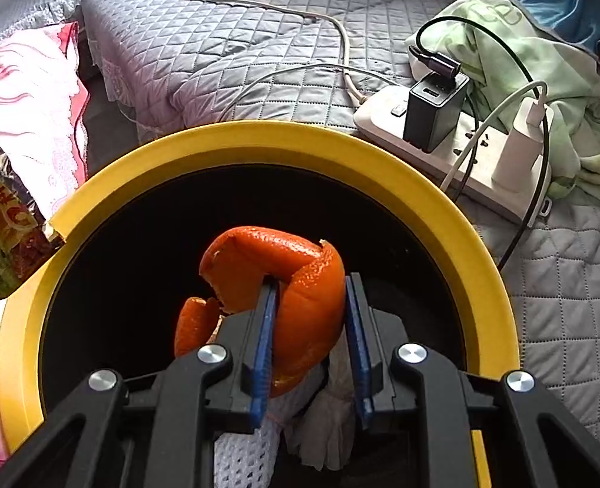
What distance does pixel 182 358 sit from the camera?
0.265ft

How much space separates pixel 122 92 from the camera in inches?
24.26

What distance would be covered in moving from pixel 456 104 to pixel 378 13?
375 mm

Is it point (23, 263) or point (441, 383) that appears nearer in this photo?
point (441, 383)

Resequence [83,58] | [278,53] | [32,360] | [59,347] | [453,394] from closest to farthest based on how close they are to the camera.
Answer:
[453,394] → [32,360] → [59,347] → [278,53] → [83,58]

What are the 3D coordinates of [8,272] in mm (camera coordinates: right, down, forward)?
(-114, 16, 108)

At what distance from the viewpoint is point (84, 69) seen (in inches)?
39.45

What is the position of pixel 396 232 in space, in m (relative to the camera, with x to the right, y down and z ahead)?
(0.053, -0.006, 0.196)

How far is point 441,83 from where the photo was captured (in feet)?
0.85

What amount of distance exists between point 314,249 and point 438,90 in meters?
0.22

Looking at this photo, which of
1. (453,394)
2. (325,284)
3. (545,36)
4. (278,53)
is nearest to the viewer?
(453,394)

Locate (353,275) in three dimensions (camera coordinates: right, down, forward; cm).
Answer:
(1.7, 1.0, 11.7)

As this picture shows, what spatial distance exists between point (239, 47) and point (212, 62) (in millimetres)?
51

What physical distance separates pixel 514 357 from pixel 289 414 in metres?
0.20

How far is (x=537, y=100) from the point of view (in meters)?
0.21

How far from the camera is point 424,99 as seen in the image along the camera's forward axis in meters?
0.25

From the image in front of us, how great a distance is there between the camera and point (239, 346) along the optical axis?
0.09m

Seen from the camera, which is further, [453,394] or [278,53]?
[278,53]

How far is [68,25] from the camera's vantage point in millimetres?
484

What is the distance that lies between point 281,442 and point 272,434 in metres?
0.04

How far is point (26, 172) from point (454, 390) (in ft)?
1.19

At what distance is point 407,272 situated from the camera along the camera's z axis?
0.656 feet

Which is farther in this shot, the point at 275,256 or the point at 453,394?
the point at 275,256
